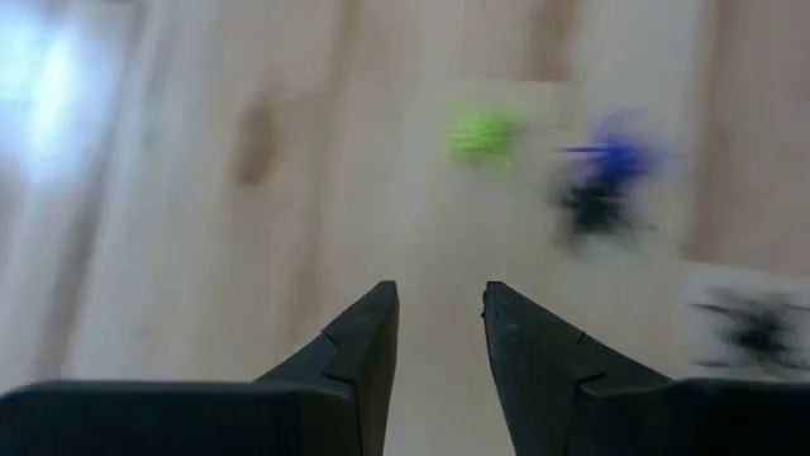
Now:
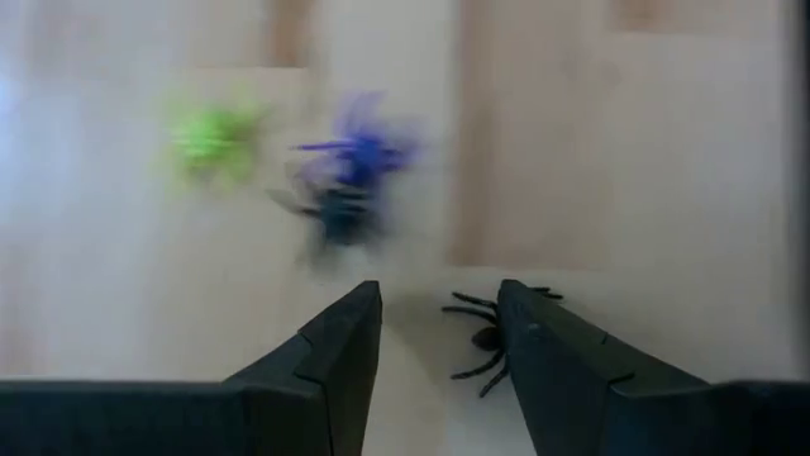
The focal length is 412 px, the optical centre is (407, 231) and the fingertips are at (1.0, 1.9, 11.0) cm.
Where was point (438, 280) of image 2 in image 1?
[671, 270]
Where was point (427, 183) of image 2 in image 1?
[666, 188]
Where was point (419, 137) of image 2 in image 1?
[662, 150]
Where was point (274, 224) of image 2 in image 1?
[532, 213]
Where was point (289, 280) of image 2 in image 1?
[543, 260]
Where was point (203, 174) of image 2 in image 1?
[474, 165]
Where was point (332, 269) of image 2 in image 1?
[580, 253]
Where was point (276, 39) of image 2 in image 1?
[539, 58]
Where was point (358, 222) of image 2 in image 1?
[606, 216]
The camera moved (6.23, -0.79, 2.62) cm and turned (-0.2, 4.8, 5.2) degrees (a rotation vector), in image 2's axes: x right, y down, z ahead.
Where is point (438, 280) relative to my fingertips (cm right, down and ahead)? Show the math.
Same point in image 1: (671, 270)
Lens distortion: small
With the camera's turn undone = (671, 270) rotated by (0.2, -4.8, -5.2) degrees = (627, 245)
Shift in x = 627 - 438 = 189 px
Pixels from centre = 627 - 407 = 220 px
Depth = (focal length * move right - pixels from centre * move ahead) / shift = (412 * 6.23 - 220 * 2.62) / 189 = (2566.76 - 576.4) / 189 = 1990.36 / 189 = 10.5 cm
Right of the camera = (x - centre x) * depth / focal length = (438 - 407) * 10.5 / 412 = 0.8 cm
Down from the camera = (y - centre y) * depth / focal length = (280 - 231) * 10.5 / 412 = 1.2 cm
From the fingertips = (right, down, depth) - fingertips = (0.8, 1.2, 10.5) - (1.0, 1.9, 11.0) = (-0.2, -0.7, -0.5) cm
Would closing now pinch that exact spot? yes
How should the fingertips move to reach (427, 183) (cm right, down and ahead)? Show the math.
Same point in image 1: (666, 188)
Lens distortion: small
With the camera's turn undone = (666, 188) rotated by (0.2, -4.8, -5.2) degrees = (616, 168)
Shift in x = 616 - 427 = 189 px
Pixels from centre = 616 - 407 = 209 px
Depth = (focal length * move right - pixels from centre * move ahead) / shift = (412 * 6.23 - 209 * 2.62) / 189 = (2566.76 - 547.58) / 189 = 2019.18 / 189 = 10.7 cm
Right of the camera = (x - centre x) * depth / focal length = (427 - 407) * 10.7 / 412 = 0.5 cm
Down from the camera = (y - centre y) * depth / focal length = (183 - 231) * 10.7 / 412 = -1.2 cm
From the fingertips = (right, down, depth) - fingertips = (0.5, -1.2, 10.7) - (1.0, 1.9, 11.0) = (-0.5, -3.1, -0.3) cm
Would closing now pinch that exact spot? no
